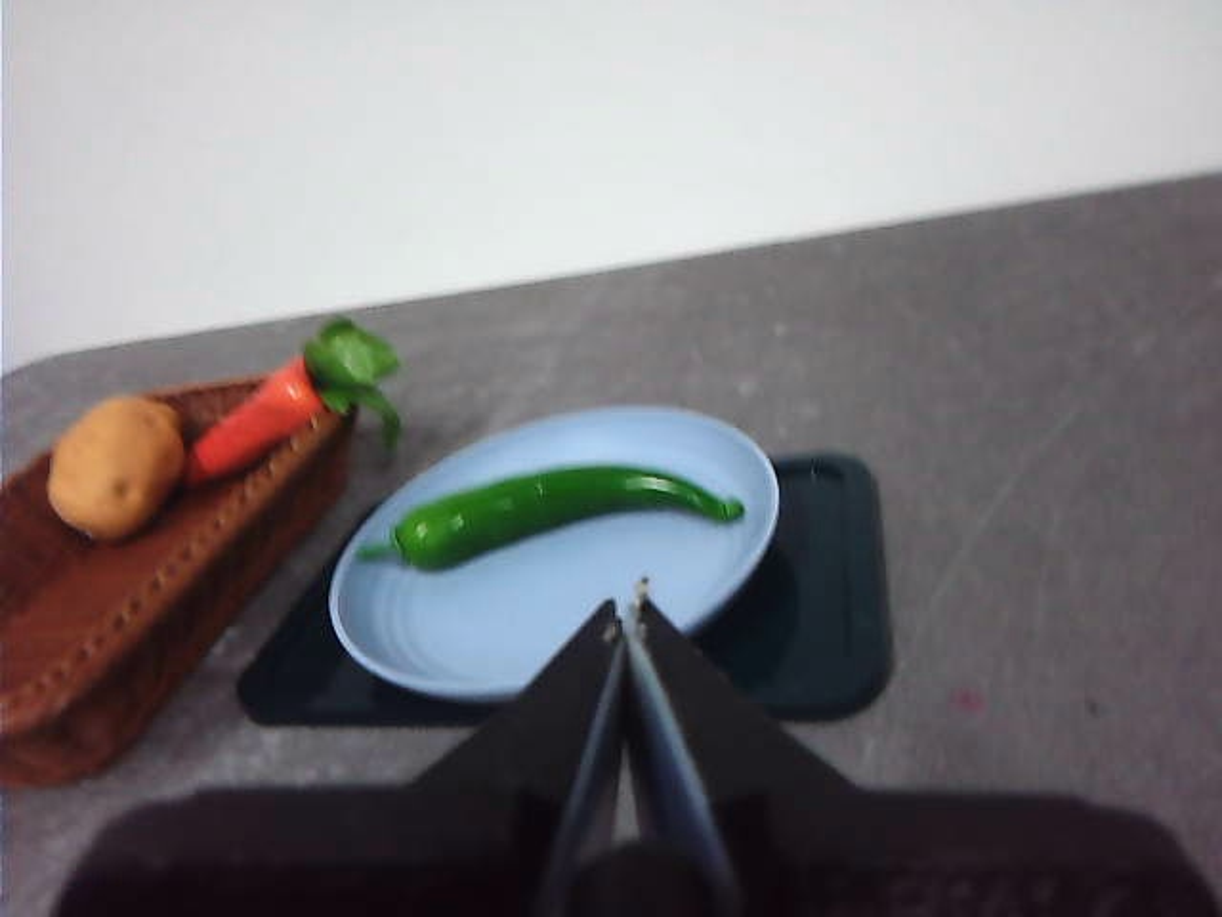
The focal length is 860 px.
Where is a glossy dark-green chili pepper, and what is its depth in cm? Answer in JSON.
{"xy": [545, 511], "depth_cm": 40.6}
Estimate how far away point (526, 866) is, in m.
0.062
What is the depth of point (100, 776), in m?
0.347
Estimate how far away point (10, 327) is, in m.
0.908
